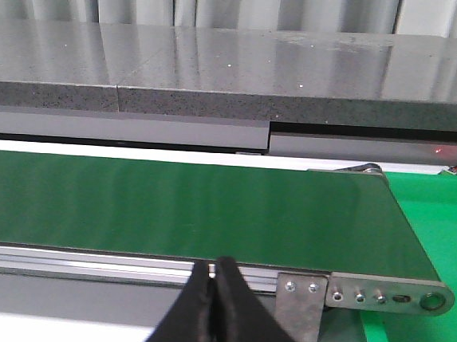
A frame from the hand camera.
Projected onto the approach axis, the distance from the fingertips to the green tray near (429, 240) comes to 0.272 meters.
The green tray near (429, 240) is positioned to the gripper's right.
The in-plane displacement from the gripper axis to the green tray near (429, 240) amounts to 0.224 meters right and 0.132 meters down.
